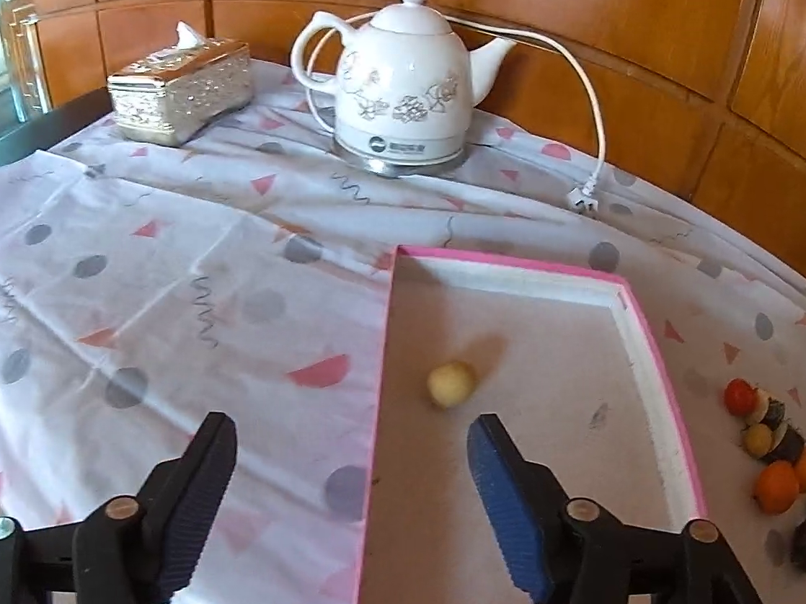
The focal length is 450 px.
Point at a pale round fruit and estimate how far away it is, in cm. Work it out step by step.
Pixel: (452, 380)
Edges: (430, 394), (474, 372)
Size in pixels = √((474 − 430)² + (394 − 372)²) = 49 px
Real size ≈ 2.8 cm
Distance from the camera = focal length × real size ÷ size in pixels = 450 × 2.8 ÷ 49 = 25.7 cm
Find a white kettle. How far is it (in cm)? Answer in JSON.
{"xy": [408, 84], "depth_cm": 38.2}
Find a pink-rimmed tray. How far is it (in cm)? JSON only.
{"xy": [560, 345], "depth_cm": 28.5}
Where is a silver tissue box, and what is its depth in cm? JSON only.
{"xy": [167, 94], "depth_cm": 44.3}
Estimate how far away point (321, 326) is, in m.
0.295
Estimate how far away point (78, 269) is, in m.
0.327
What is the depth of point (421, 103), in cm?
39.1
